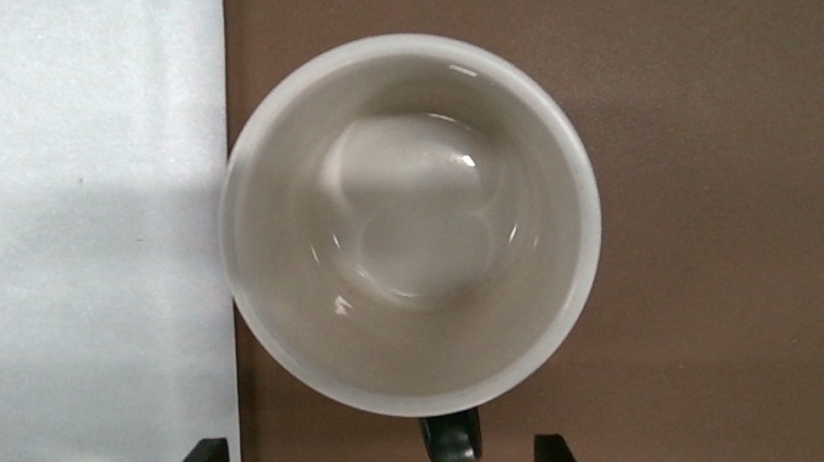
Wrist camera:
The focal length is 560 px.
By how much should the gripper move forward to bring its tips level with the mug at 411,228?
65mm

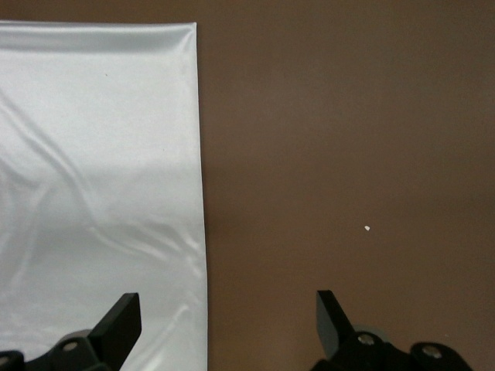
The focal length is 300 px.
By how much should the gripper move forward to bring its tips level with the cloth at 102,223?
360mm

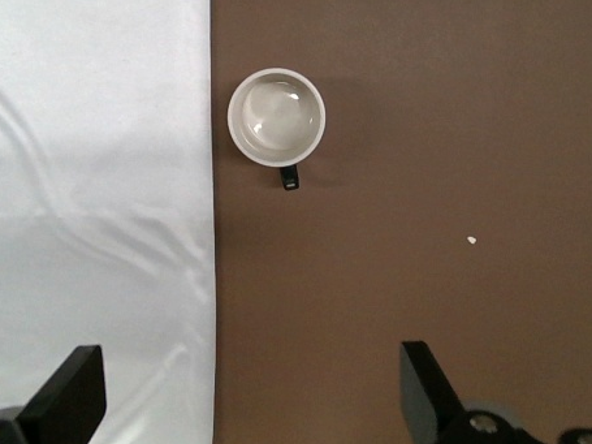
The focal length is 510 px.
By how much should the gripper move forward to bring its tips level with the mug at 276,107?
414mm

